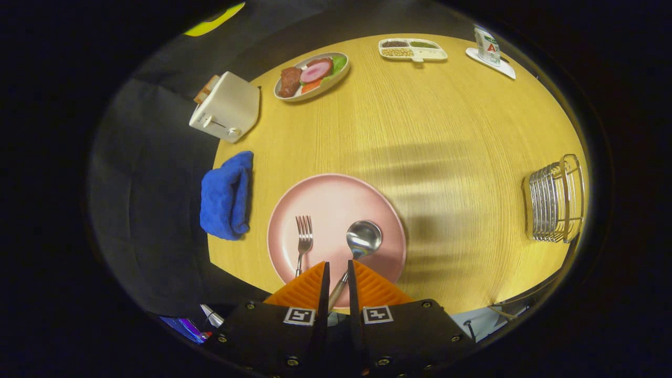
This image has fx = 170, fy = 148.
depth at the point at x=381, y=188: 21.6 centimetres
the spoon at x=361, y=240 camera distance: 20.3 centimetres
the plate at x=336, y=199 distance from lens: 22.8 centimetres
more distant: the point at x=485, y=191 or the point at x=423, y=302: the point at x=485, y=191
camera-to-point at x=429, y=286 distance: 16.7 centimetres
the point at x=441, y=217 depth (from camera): 18.1 centimetres
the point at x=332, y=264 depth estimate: 21.8 centimetres
